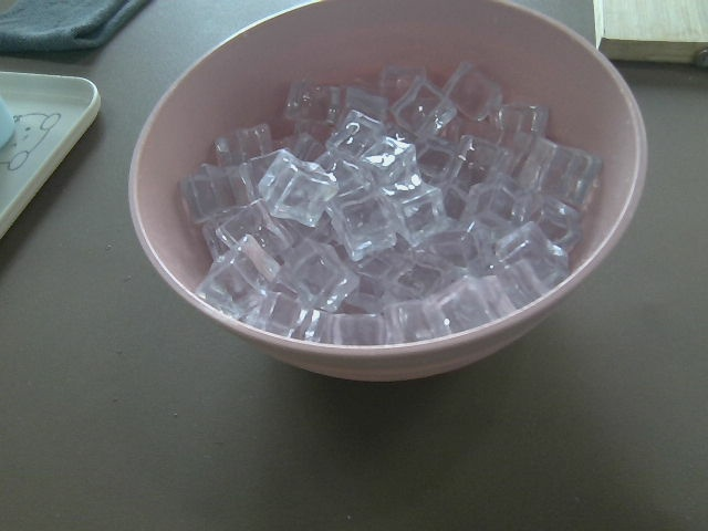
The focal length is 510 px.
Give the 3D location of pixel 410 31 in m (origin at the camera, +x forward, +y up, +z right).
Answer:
(0.262, 0.121, 0.029)

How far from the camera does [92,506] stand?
0.763 ft

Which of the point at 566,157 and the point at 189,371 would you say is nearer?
the point at 566,157

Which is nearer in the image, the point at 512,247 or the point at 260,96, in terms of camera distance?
the point at 512,247

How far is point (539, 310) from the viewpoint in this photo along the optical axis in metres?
0.155

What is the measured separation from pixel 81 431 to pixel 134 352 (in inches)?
1.78

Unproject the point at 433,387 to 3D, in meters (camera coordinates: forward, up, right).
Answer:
(0.244, -0.057, 0.037)

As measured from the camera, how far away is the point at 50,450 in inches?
9.80

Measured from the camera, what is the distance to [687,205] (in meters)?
0.285

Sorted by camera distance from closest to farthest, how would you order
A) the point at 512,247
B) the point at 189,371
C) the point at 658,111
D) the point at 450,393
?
1. the point at 512,247
2. the point at 450,393
3. the point at 189,371
4. the point at 658,111

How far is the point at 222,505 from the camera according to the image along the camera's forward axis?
8.91 inches

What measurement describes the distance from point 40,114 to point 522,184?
36.6cm

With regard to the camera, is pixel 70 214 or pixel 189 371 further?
pixel 70 214

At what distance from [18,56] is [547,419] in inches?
20.01

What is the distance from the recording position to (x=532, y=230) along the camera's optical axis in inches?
8.31

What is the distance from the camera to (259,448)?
0.238 metres

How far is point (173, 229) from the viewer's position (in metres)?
0.222

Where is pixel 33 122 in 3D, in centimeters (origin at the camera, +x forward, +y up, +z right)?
(39.1, 11.2, -24.5)

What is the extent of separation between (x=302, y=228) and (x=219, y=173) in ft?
0.160

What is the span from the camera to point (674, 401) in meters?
0.229

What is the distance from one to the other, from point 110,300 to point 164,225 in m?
0.105

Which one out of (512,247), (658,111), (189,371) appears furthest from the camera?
(658,111)

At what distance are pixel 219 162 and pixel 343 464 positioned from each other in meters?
0.155
